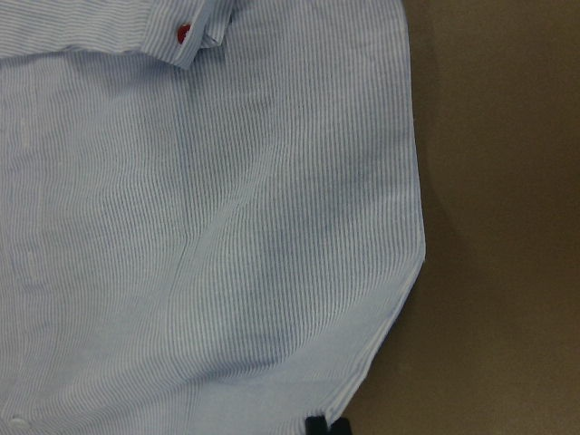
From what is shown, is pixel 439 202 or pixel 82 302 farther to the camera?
pixel 82 302

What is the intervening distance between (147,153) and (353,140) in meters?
0.126

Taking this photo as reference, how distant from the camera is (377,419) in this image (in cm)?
24.1

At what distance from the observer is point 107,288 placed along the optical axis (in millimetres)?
262

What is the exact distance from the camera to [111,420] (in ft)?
0.832

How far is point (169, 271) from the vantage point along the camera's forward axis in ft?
0.817

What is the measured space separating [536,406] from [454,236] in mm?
100

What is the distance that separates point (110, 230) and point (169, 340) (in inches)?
3.19

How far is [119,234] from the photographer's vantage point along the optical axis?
0.853ft

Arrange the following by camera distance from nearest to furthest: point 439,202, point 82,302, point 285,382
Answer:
point 285,382
point 439,202
point 82,302

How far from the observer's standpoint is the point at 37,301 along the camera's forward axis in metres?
0.274

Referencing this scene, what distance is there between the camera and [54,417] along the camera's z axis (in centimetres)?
25.8

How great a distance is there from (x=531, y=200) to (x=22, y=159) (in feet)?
1.034

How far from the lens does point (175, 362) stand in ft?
0.753

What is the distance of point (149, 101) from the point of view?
25.9cm

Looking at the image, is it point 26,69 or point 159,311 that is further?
point 26,69

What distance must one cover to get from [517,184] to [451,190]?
3.3cm

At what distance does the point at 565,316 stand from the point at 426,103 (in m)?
0.135

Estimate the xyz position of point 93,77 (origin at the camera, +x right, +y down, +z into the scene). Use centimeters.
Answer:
(-12.6, -8.9, 26.8)

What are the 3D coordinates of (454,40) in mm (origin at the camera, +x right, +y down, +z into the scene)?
(89, -96, 228)

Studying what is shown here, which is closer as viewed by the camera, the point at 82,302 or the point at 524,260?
the point at 524,260

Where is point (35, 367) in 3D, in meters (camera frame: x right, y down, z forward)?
(-0.166, 0.098, 0.272)

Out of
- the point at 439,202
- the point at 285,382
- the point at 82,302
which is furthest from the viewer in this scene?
the point at 82,302
